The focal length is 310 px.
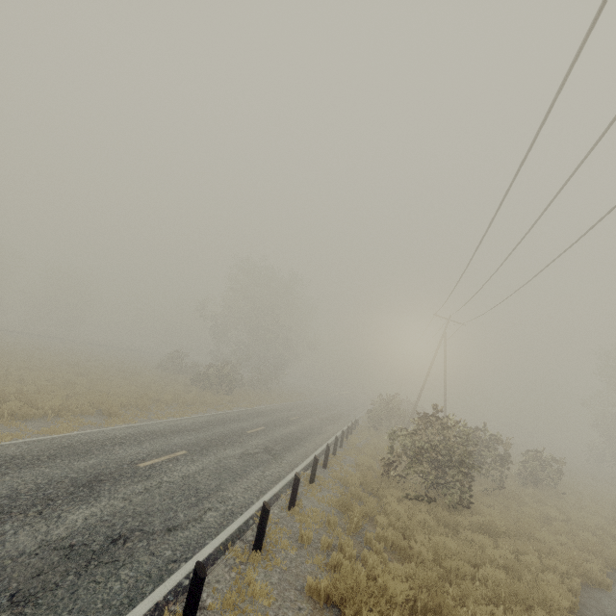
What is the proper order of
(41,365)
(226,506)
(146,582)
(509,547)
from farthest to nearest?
(41,365) → (509,547) → (226,506) → (146,582)

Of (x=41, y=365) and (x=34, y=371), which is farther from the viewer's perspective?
(x=41, y=365)

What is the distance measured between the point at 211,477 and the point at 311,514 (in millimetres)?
3224

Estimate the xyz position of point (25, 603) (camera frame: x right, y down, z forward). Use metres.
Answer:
(-3.81, 3.99, 4.15)

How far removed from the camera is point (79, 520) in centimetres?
605

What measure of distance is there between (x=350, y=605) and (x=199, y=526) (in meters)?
3.55

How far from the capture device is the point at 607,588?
29.8 feet

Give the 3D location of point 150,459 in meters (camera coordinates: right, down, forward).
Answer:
(-4.97, 4.78, 9.72)

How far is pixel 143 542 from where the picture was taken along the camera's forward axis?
592 cm

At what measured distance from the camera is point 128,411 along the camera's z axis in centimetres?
1598

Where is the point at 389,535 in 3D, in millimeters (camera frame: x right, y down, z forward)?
(2207, 6178, 8359)

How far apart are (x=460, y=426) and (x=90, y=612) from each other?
1235 cm

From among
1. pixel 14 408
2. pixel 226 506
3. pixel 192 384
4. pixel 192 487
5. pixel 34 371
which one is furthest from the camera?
pixel 192 384

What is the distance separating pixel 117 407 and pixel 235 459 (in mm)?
8030

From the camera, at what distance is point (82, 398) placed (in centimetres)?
1545

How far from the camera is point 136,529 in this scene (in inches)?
245

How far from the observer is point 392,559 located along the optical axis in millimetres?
7875

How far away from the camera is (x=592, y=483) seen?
79.9 ft

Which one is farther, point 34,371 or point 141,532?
point 34,371

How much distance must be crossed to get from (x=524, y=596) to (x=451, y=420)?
21.7ft

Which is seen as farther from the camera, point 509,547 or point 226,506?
point 509,547

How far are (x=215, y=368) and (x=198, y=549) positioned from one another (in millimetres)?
24587
